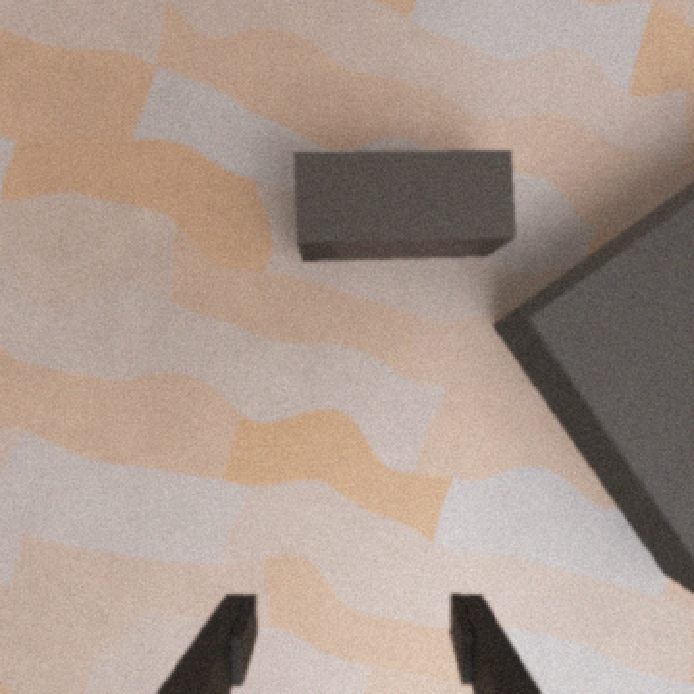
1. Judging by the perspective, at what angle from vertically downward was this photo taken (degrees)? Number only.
3
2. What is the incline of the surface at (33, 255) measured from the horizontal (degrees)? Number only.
0
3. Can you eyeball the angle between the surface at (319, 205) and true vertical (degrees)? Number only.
90
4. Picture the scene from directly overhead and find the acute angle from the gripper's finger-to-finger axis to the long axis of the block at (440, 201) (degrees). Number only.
2
